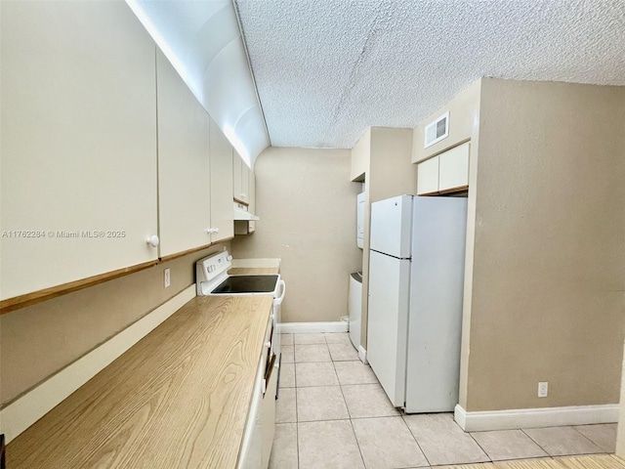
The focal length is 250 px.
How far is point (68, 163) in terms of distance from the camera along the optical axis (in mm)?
553

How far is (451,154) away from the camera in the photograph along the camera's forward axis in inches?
81.8

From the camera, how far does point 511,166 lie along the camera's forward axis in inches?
70.1

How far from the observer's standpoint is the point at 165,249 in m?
0.96

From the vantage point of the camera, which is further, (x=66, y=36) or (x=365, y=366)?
(x=365, y=366)

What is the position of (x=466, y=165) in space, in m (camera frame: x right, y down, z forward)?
(1.18, -0.53, 1.90)

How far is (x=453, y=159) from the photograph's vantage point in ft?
6.74

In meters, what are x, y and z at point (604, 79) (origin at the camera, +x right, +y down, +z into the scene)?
(2.03, -1.07, 1.72)

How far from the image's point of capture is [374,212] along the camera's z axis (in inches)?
100

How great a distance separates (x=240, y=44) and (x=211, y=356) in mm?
1671

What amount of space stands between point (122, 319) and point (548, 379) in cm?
281

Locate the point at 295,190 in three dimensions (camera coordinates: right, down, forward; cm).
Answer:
(-24, -62, 346)

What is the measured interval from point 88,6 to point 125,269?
26.3 inches

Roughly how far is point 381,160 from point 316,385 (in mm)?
2361

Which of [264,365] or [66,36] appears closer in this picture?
[66,36]

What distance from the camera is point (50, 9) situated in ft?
1.67

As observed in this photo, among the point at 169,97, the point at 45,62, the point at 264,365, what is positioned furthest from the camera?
the point at 264,365

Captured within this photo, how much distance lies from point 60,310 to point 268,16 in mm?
1525

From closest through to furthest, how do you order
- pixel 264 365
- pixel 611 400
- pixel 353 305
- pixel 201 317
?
pixel 264 365 < pixel 201 317 < pixel 611 400 < pixel 353 305

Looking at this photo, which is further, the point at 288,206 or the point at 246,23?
the point at 288,206

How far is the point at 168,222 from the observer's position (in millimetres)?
985

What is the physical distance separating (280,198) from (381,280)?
1.83m

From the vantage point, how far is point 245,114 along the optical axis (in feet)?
7.36
